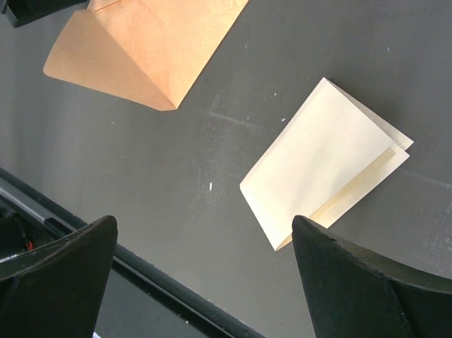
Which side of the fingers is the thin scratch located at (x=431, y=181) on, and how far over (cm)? 14.4 right
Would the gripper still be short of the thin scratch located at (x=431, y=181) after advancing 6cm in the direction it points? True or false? false
